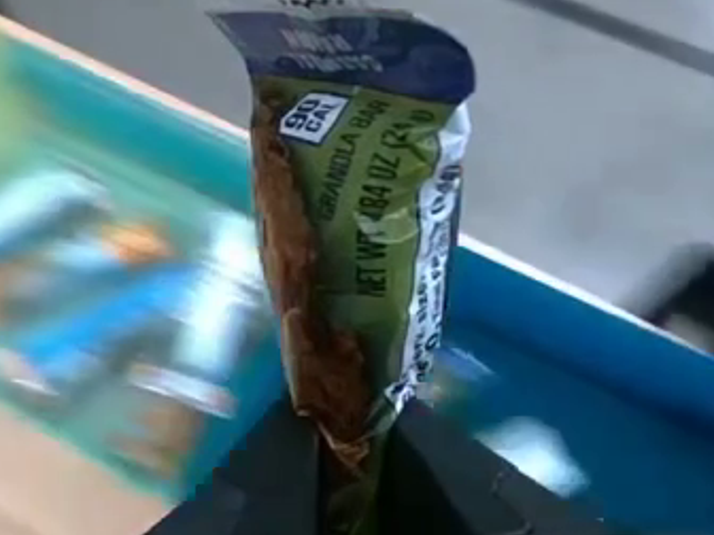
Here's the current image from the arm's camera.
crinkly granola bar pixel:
[353, 226]
